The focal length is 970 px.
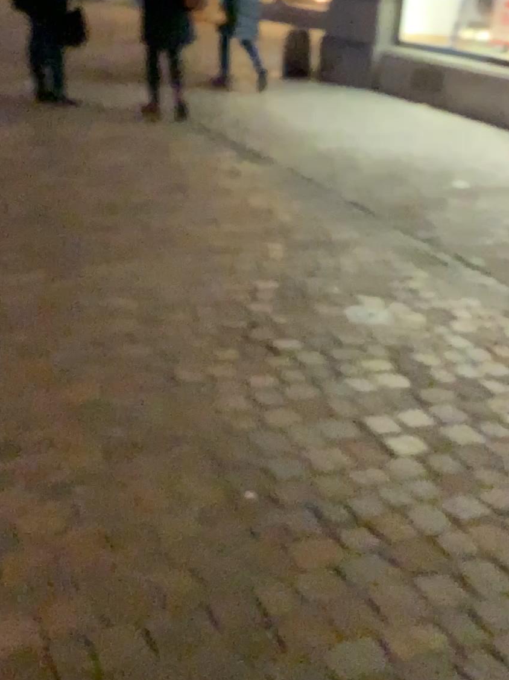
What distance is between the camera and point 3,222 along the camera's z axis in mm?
4200

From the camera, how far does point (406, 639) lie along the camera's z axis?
6.20 ft

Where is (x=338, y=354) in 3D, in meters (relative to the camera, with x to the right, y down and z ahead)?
(0.27, 0.04, 3.14)

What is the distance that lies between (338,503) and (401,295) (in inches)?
61.9

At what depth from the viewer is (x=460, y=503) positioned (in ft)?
7.74

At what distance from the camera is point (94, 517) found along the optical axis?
2.21 meters

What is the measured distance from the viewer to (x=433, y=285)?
3.87 m

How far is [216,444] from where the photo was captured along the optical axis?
8.32 ft

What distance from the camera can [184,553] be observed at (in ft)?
6.90

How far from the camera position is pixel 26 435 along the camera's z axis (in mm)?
2533

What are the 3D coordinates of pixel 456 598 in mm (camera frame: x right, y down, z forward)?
(409, 522, 2012)

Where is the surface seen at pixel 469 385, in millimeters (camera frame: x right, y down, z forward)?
(664, 140, 3010)

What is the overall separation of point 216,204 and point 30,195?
0.88m

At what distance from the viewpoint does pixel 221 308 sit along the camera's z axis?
343cm

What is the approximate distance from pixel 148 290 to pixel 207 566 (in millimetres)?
1642
